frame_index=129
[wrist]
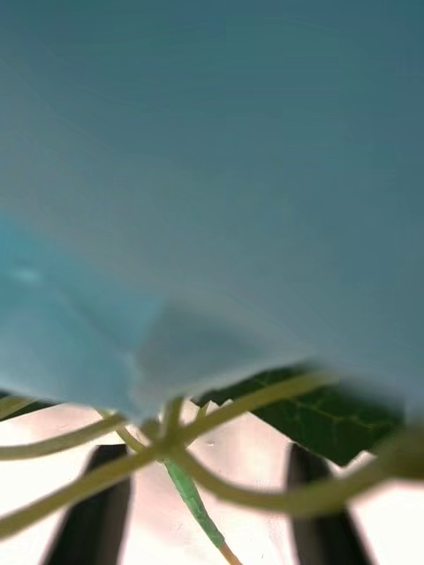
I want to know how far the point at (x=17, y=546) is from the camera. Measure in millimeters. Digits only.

129

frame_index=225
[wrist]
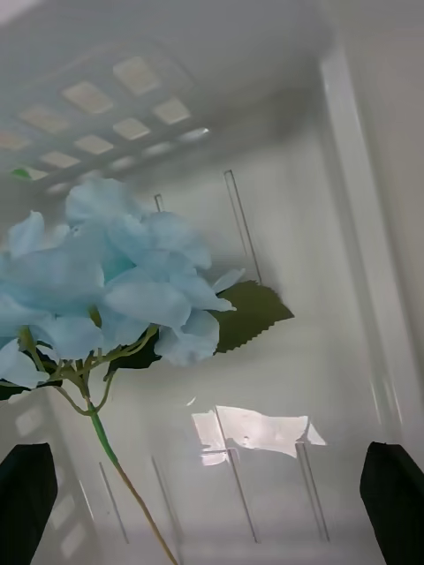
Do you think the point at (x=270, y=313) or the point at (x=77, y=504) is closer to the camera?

point at (x=270, y=313)

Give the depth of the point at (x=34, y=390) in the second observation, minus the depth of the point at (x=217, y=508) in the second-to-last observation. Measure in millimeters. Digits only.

139

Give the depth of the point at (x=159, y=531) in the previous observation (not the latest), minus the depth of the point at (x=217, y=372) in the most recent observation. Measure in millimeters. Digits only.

-107

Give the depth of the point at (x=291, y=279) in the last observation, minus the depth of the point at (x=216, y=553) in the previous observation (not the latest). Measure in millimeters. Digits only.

79

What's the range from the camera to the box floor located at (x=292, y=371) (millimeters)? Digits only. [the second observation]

224

